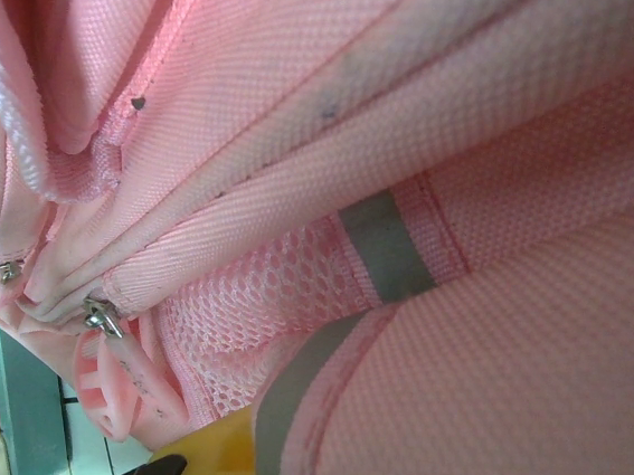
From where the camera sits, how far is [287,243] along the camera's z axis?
0.348ft

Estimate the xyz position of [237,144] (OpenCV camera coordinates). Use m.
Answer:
(-0.014, -0.017, 0.079)

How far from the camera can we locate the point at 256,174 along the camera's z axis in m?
0.082

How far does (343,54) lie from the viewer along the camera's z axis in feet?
0.201

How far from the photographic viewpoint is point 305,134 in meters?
0.072

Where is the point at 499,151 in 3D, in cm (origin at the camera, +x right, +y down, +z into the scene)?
(3.2, -1.5, 7.7)

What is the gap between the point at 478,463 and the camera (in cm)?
4.7

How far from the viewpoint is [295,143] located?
7.4 cm

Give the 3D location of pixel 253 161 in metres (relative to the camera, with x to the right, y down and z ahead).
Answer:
(-0.012, -0.014, 0.080)

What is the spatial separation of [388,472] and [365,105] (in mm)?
49

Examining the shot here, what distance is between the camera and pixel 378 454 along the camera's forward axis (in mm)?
52

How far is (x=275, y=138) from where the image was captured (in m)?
0.074

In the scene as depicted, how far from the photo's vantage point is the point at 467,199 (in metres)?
0.082
